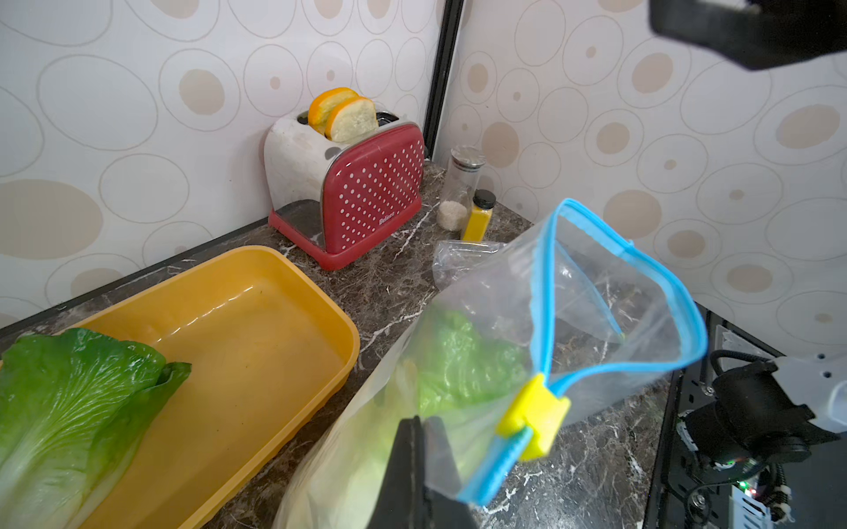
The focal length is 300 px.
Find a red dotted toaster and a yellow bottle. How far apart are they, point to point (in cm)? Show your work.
Red dotted toaster: at (345, 191), depth: about 43.7 cm
Yellow bottle: at (483, 197), depth: about 56.1 cm
Gap across the image: about 23.1 cm
Depth gap = 56.1 - 43.7 = 12.4 cm
Distance = sqrt(gap across the image^2 + depth gap^2) = sqrt(23.1^2 + 12.4^2) = 26.2 cm
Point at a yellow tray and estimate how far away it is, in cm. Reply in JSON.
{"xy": [242, 318], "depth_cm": 42.9}
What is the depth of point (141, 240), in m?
0.468
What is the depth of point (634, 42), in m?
0.523
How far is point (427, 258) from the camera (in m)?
0.583
